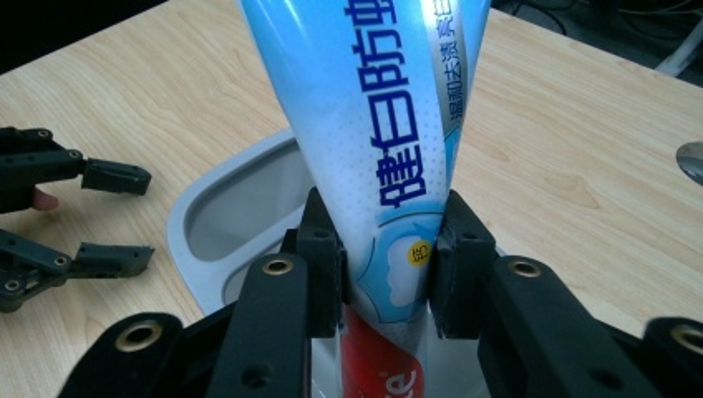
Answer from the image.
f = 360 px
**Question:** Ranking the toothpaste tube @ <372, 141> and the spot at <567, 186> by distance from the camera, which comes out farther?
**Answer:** The spot at <567, 186>

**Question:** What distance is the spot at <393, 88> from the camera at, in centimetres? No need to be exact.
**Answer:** Roughly 6 cm

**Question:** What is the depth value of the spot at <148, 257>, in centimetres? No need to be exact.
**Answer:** Roughly 22 cm

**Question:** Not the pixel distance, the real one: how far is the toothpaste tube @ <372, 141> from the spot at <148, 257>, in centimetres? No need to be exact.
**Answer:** Roughly 21 cm

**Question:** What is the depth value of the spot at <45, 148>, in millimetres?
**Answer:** Roughly 229 mm

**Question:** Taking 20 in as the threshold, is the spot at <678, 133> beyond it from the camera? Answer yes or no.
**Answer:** No

